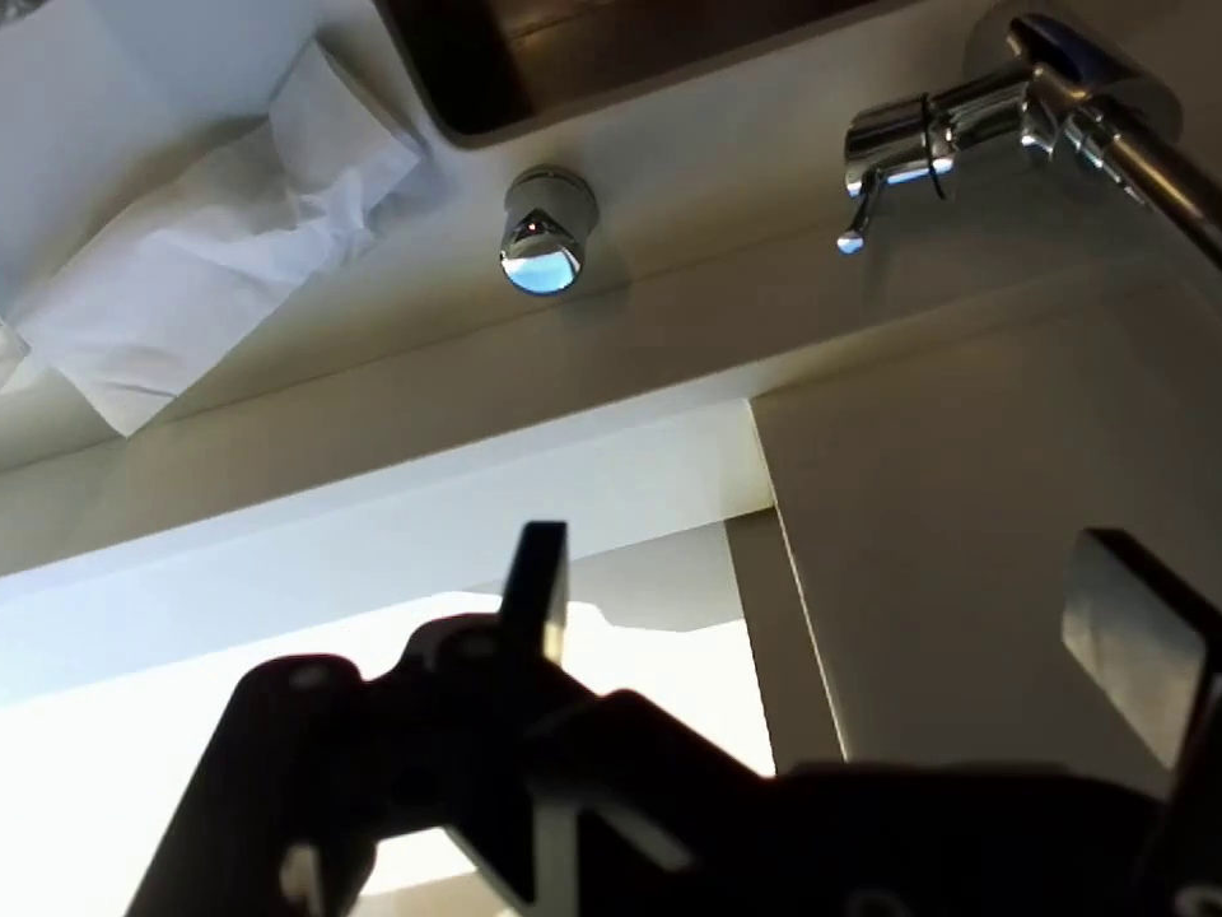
> Teleop here, how wide is the small chrome knob-like fitting @ x=553, y=214 so I can set the jaws?
0.040m
> What's the range from the camera to the small chrome knob-like fitting @ x=553, y=214?
The small chrome knob-like fitting @ x=553, y=214 sits about 0.445m away.
